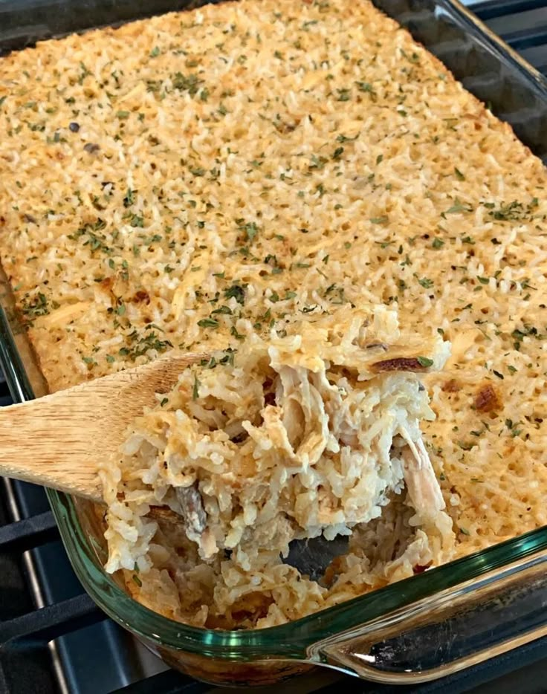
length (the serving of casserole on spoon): 12.3 centimeters.
